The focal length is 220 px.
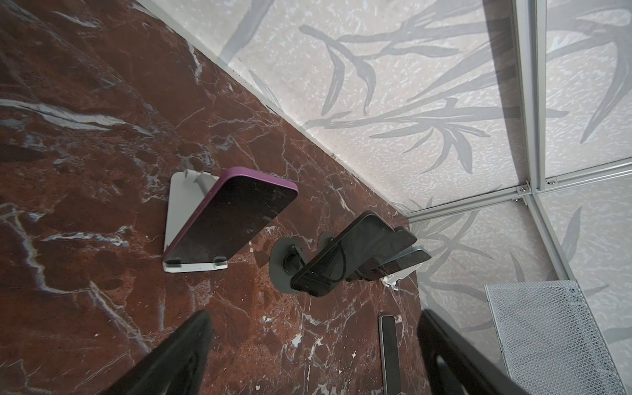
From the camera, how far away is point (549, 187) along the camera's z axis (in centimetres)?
64.7

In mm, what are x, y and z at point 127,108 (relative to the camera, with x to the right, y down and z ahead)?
(-213, -94, 252)

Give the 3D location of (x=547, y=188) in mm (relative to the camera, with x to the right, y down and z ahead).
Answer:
(683, -22, 648)

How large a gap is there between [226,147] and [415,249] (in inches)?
14.35

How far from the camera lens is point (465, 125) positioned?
51.2 centimetres

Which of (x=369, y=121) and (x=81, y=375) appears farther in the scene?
(x=369, y=121)

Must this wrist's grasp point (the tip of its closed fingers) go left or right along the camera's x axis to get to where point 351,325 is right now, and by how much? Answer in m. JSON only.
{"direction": "right", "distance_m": 0.075}

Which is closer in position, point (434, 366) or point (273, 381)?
point (434, 366)

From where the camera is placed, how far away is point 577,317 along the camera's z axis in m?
0.51

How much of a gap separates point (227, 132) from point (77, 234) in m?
0.21

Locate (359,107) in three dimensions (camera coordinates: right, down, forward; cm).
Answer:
(9.7, -18.0, 47.9)

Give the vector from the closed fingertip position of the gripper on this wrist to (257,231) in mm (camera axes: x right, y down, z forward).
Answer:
(-60, -17, 141)

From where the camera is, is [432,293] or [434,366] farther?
[432,293]

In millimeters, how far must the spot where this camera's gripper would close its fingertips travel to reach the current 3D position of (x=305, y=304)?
302

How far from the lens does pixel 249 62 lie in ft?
1.32

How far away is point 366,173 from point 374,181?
0.05 meters

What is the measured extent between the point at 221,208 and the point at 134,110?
184mm

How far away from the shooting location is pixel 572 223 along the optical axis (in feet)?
1.99

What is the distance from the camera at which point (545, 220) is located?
62.8 centimetres

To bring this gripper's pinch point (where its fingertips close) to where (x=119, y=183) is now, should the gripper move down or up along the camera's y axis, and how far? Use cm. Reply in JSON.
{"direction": "up", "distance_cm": 6.3}

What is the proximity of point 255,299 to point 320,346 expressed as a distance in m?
0.15

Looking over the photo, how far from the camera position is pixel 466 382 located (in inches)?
2.56

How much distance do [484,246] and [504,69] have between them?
53.4 centimetres

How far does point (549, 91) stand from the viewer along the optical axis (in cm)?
42.7

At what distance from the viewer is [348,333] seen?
43.2 cm

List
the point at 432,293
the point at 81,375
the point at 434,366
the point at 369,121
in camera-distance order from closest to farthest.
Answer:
1. the point at 434,366
2. the point at 81,375
3. the point at 369,121
4. the point at 432,293

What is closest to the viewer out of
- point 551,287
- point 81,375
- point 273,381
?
point 81,375
